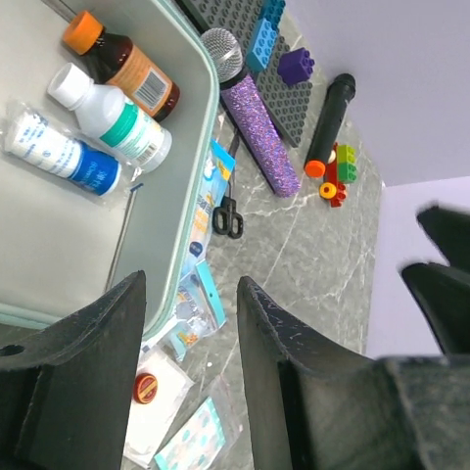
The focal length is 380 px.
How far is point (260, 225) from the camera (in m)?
0.53
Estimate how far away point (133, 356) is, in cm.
12.7
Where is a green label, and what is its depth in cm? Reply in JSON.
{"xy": [117, 132], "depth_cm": 30.0}
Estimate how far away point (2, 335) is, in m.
0.27
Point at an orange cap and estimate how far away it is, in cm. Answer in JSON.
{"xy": [84, 28], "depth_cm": 28.5}
